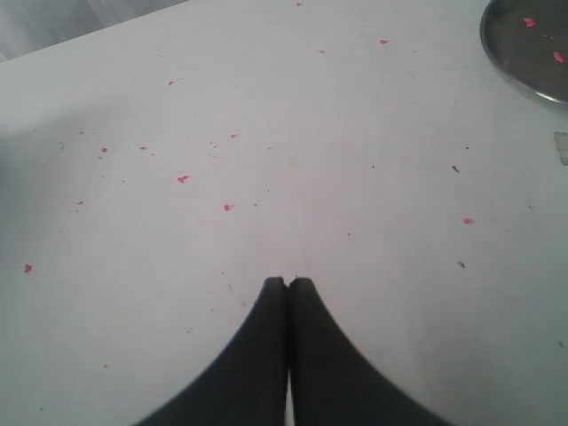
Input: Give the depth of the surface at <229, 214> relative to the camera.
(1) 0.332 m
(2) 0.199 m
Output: (1) 0.332 m
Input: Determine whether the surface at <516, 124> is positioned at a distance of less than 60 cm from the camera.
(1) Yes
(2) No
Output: (1) Yes
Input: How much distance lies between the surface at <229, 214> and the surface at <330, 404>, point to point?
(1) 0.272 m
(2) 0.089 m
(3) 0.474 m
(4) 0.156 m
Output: (1) 0.272 m
